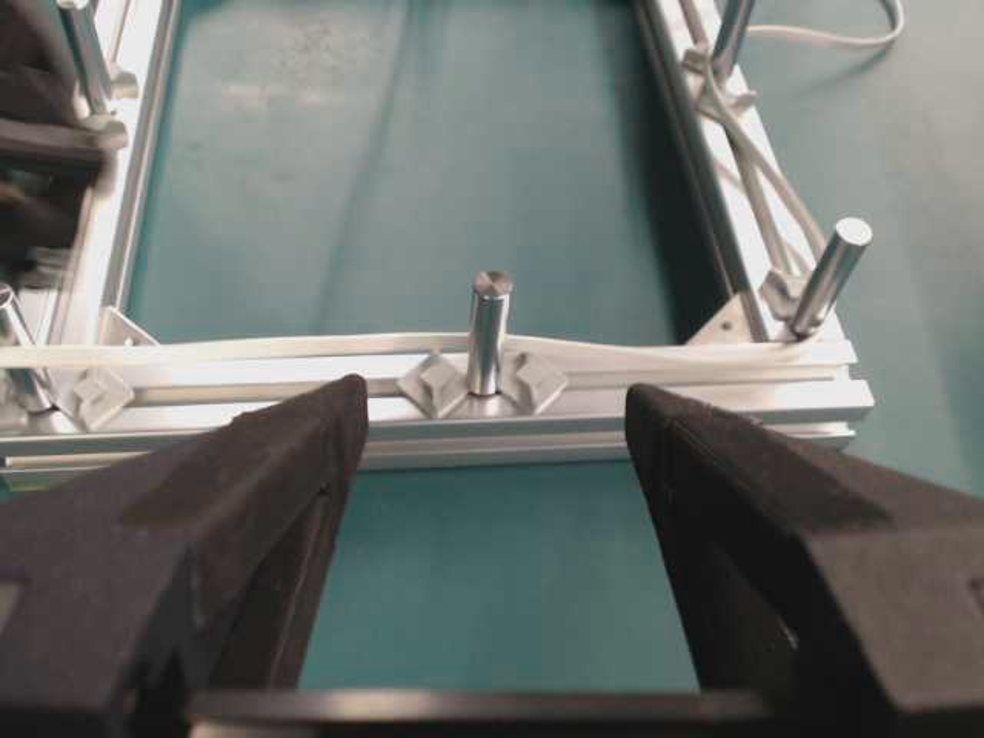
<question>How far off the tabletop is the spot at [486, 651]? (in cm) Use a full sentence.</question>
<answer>The spot at [486, 651] is 0.0 centimeters above the tabletop.</answer>
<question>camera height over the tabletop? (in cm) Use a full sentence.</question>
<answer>The lens's height over the tabletop is 31.2 centimeters.</answer>
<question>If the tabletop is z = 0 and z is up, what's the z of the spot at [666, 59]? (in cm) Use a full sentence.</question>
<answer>Relative to the tabletop, the height of the spot at [666, 59] is 1.8 centimeters.</answer>
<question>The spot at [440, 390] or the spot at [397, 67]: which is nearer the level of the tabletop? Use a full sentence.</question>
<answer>The one that's lower is the spot at [397, 67].</answer>
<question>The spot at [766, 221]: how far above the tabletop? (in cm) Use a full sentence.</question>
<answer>The spot at [766, 221] is 2.9 centimeters above the tabletop.</answer>
